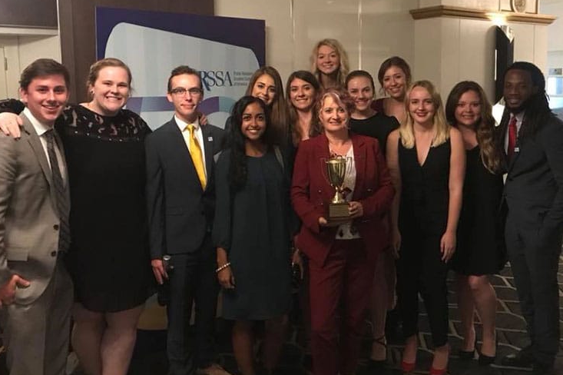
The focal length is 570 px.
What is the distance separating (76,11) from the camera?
349 centimetres

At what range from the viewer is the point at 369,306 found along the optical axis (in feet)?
10.1

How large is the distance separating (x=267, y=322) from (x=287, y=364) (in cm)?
55

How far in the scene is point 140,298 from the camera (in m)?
2.51

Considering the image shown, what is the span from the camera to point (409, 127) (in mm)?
2850

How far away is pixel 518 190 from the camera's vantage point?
108 inches

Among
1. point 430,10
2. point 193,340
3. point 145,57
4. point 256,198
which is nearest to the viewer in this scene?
point 256,198

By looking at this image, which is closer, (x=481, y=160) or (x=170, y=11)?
(x=481, y=160)

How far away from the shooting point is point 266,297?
8.52ft

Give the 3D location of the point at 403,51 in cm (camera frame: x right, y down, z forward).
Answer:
(123, -136, 564)

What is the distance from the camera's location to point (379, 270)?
9.99 feet

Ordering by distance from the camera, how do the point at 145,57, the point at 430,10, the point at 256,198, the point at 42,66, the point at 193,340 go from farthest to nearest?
the point at 430,10, the point at 145,57, the point at 193,340, the point at 256,198, the point at 42,66

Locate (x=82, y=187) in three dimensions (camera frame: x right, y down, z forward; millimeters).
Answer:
(-797, -2, 2282)

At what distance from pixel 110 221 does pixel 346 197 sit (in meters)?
1.02

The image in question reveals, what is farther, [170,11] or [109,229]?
[170,11]

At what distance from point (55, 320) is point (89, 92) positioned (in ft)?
3.10

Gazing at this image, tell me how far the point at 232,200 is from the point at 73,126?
74cm

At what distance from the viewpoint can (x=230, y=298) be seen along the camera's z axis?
262cm

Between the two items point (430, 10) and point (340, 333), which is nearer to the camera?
point (340, 333)

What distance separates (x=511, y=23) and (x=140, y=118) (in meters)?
5.01

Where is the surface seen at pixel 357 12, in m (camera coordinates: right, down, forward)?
(0.70, -1.60, 5.15)

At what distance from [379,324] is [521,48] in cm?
441

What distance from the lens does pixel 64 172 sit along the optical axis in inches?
87.8
